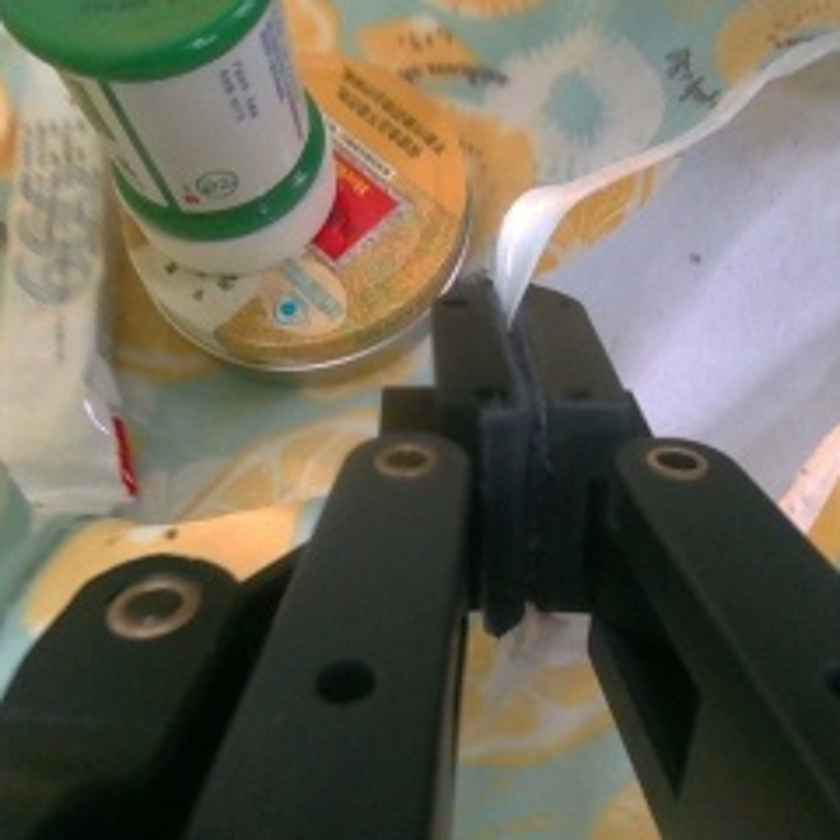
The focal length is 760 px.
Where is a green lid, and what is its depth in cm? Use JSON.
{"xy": [110, 40], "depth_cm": 9.8}
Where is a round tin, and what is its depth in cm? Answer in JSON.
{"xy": [306, 316], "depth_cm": 14.5}
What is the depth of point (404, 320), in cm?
15.0
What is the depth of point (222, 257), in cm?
14.1
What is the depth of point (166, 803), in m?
0.05
